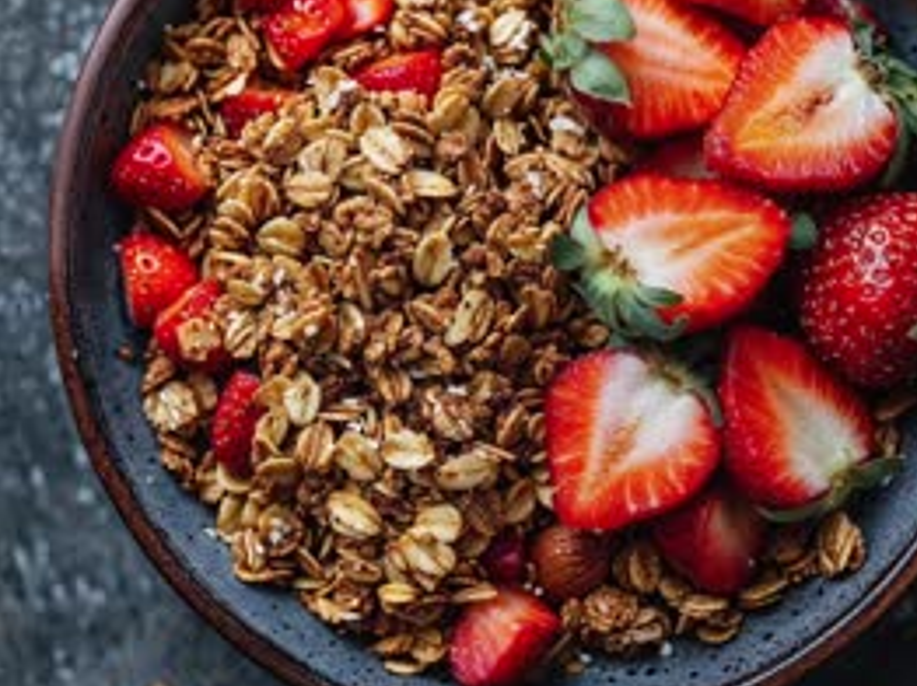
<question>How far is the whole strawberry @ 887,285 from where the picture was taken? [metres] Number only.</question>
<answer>0.547</answer>
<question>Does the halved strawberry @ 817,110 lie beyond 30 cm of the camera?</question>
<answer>Yes.</answer>
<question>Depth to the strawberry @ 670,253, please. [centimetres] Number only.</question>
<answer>54.6</answer>
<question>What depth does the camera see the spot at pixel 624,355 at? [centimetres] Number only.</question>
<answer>55.3</answer>
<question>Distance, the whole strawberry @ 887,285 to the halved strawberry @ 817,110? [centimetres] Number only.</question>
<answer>3.1</answer>
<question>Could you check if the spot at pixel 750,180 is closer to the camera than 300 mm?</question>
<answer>No.</answer>
